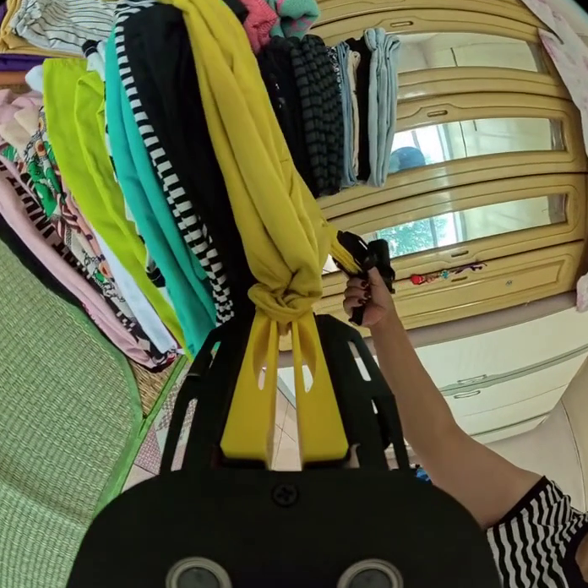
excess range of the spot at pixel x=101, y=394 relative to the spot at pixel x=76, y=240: 5 centimeters
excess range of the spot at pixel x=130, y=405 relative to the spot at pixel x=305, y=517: 27 centimeters
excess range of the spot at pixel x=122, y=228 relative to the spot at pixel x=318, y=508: 18 centimeters
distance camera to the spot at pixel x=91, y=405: 24 centimeters
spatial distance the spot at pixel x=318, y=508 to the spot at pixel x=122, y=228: 29 centimeters
